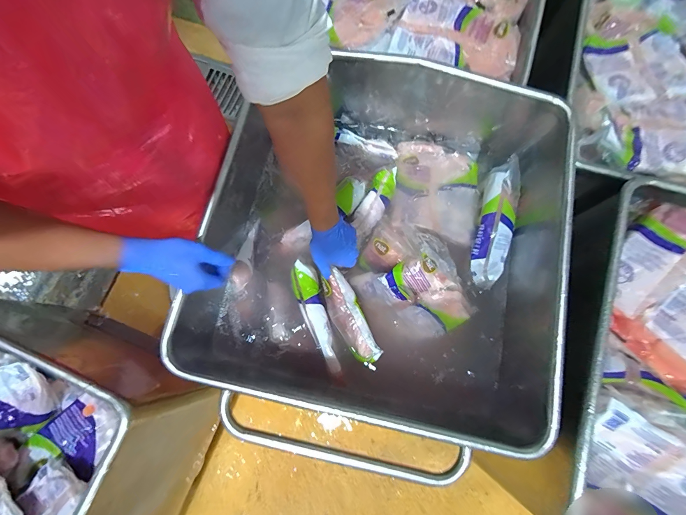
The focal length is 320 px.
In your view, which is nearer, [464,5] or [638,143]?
[638,143]

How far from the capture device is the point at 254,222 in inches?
31.93

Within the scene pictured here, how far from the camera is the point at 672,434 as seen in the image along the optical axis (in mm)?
498

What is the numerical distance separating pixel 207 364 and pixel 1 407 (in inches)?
25.80

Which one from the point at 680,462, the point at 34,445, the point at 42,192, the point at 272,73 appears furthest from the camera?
the point at 34,445

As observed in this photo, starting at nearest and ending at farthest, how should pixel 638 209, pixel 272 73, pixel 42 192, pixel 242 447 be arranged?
1. pixel 272 73
2. pixel 42 192
3. pixel 638 209
4. pixel 242 447

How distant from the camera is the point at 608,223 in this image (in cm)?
68.3

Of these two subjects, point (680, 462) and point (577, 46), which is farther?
point (577, 46)

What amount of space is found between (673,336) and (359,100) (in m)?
0.785

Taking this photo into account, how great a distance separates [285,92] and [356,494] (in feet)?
4.074

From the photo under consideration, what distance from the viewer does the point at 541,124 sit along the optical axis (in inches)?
28.10

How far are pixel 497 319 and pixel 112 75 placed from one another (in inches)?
30.50

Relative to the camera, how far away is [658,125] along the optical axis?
0.706 m

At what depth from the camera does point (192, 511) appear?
1.062m

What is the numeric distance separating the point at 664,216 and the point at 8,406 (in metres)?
1.562

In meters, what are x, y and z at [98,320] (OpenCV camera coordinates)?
(-0.686, 0.177, 0.898)

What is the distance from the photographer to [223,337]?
728 mm

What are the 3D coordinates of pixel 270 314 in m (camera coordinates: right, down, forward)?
(-0.168, 0.132, 0.745)

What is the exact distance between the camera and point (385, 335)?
0.773 meters

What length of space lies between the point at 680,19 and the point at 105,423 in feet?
5.865

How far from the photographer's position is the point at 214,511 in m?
1.068

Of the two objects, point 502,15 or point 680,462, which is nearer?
point 680,462

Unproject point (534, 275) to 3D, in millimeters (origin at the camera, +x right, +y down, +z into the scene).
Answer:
(419, 40, 701)
